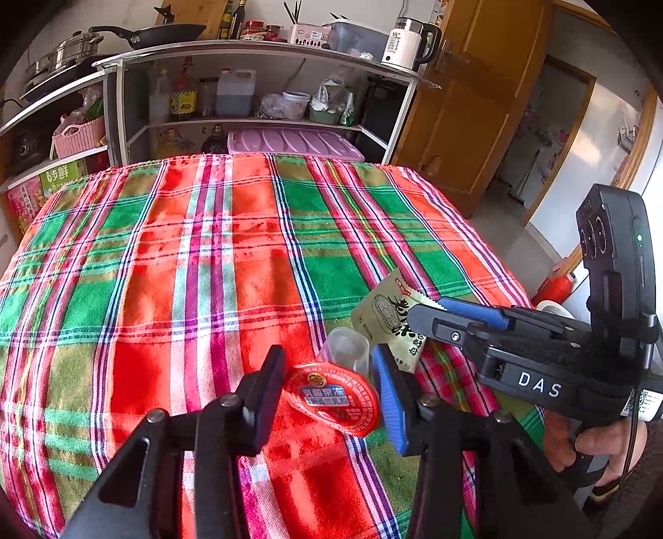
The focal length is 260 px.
depth check: the wooden door at (x=476, y=108) beyond the plaid cloth at (x=206, y=257)? True or false? Answer: true
Which is at less depth: the spot at pixel (x=154, y=197) or the spot at pixel (x=243, y=151)? Answer: the spot at pixel (x=154, y=197)
Which is closer to where the photo was taken from, the spot at pixel (x=380, y=452) or the spot at pixel (x=369, y=316)? Answer: the spot at pixel (x=380, y=452)
What's the distance to the spot at pixel (x=538, y=203) from the camera position (centimetres)? Answer: 178.5 centimetres
